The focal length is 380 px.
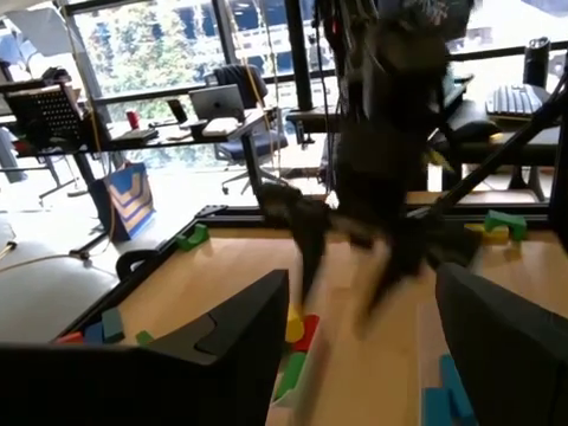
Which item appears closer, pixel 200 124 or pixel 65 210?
pixel 200 124

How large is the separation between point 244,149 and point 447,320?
8.123 feet

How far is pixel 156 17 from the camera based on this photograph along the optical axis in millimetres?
3320

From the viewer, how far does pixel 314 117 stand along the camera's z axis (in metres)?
1.14

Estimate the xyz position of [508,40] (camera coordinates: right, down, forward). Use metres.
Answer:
(1.606, -1.236, 2.607)

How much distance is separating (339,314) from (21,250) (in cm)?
344.1

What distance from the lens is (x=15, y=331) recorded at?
2231mm

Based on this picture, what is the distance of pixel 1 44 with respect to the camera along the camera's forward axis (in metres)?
3.16

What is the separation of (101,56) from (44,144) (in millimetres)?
1504

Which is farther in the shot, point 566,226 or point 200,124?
point 200,124

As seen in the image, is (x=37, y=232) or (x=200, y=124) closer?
(x=200, y=124)

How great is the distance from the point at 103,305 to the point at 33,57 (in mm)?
3335

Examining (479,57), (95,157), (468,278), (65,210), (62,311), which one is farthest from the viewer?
(65,210)

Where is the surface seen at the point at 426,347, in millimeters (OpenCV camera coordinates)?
(178, 167, 461)

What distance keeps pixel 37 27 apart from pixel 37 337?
2.29m

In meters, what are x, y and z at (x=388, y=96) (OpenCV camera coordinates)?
(0.080, -0.089, 0.287)

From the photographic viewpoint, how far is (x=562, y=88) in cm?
52.8

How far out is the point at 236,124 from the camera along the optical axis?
90.13 inches

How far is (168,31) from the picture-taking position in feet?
11.03

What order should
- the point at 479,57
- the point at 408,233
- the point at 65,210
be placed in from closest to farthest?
the point at 408,233, the point at 479,57, the point at 65,210

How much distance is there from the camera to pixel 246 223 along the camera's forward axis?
33.71 inches

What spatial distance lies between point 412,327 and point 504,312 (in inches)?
18.30

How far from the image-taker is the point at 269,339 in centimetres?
8.1
